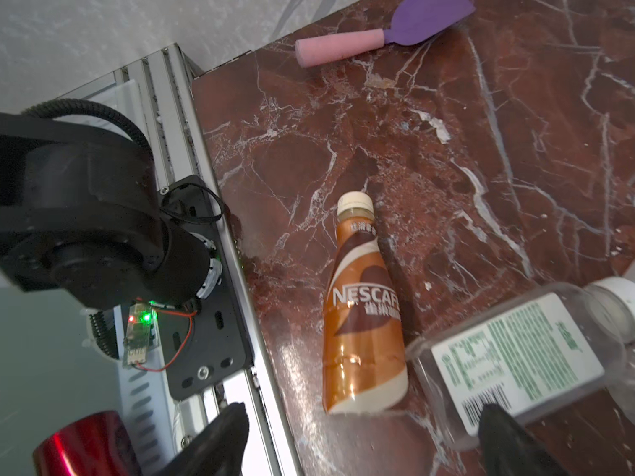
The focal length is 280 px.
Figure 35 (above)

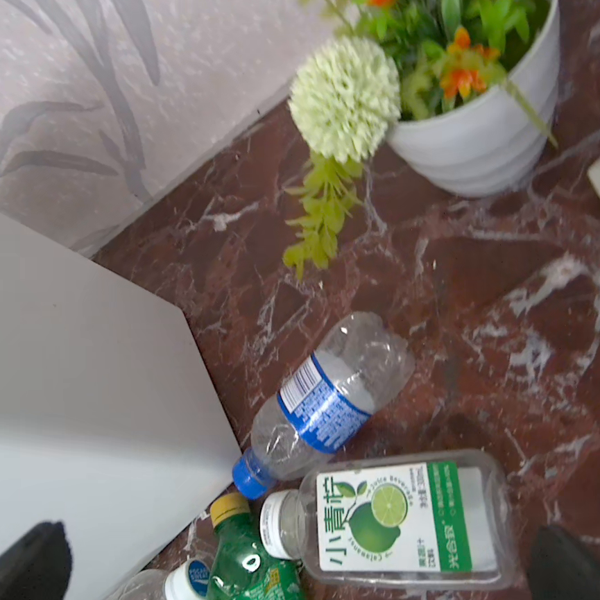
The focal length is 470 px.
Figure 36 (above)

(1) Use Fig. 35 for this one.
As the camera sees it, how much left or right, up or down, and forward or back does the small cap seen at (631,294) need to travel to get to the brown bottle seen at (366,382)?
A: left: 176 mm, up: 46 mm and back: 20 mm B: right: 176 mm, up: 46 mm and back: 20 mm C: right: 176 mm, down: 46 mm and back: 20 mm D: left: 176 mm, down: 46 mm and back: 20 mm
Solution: D
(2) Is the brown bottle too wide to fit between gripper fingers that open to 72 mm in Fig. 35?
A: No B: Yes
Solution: A
